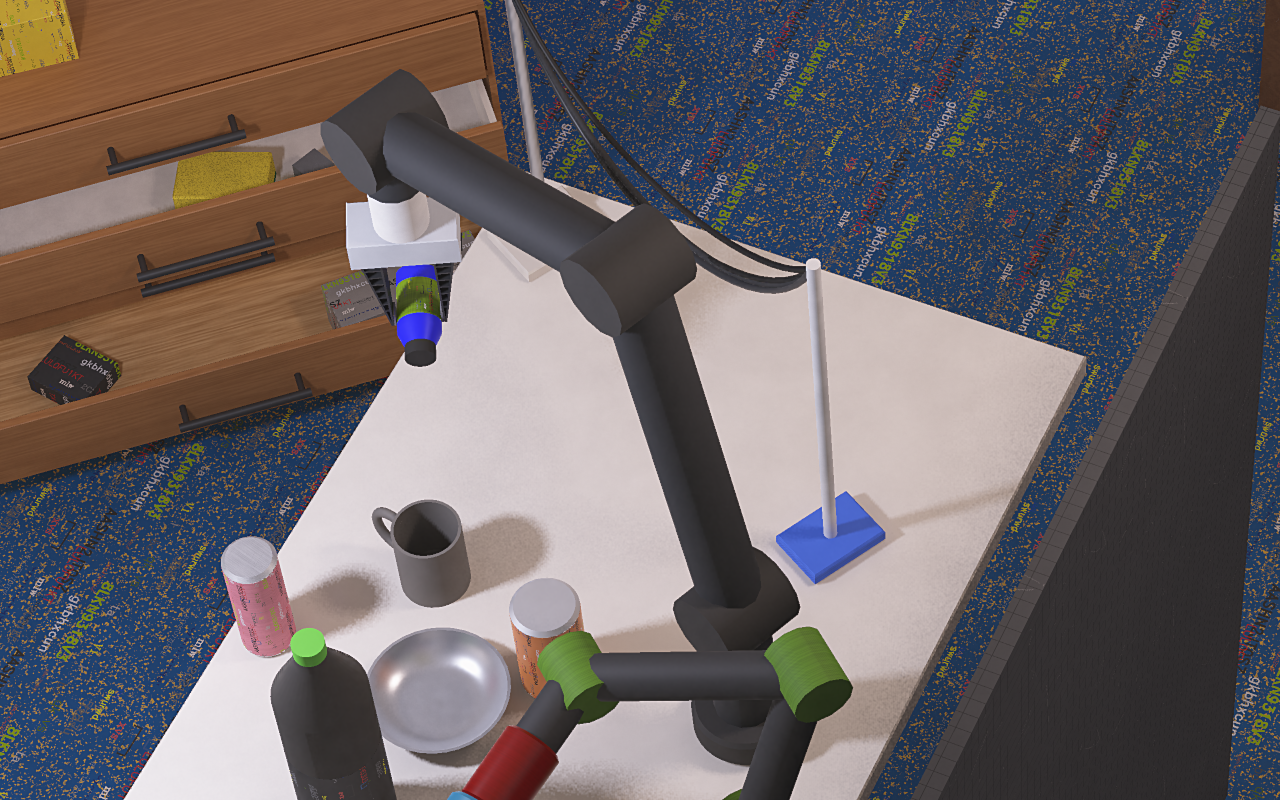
- For this image, determine the depth of the bottle @ (329, 724).
(1) 1.65 m
(2) 7.86 m
(3) 3.60 m
- 3
- In this picture, how far from the camera is the bowl @ (439, 689)?
(1) 3.89 m
(2) 1.14 m
(3) 0.61 m
(4) 2.10 m
- 1
- Please verify whether the lens is less than 7 m from the spot at pixel (438, 507).
(1) Yes
(2) No
- 1
- Tell me whether the spot at pixel (319, 470) is closer to the camera than the spot at pixel (650, 482).
(1) Yes
(2) No
- 2
- how far the bottle @ (329, 724) from the spot at pixel (319, 470)
(1) 0.90 m
(2) 1.40 m
- 2
- Between the bowl @ (439, 689) and the can @ (258, 596), what's the distance?
(1) 0.67 m
(2) 0.19 m
(3) 0.36 m
- 2
- What depth would a depth sensor at the camera report for the can @ (258, 596)?
(1) 17.34 m
(2) 3.85 m
(3) 8.17 m
- 2
- Depth to the spot at pixel (398, 551), please.
(1) 1.83 m
(2) 3.90 m
- 2
